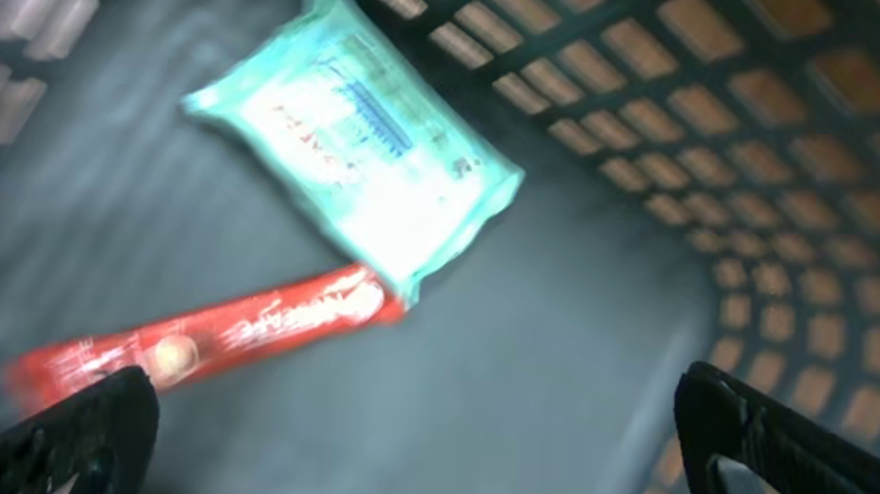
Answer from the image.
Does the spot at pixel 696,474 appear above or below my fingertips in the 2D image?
below
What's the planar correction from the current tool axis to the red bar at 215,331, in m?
0.086 left, 0.066 down
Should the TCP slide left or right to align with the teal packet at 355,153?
left
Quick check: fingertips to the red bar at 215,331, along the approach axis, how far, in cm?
10.0
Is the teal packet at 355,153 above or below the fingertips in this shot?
above
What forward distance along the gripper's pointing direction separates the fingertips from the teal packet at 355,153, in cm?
12.6
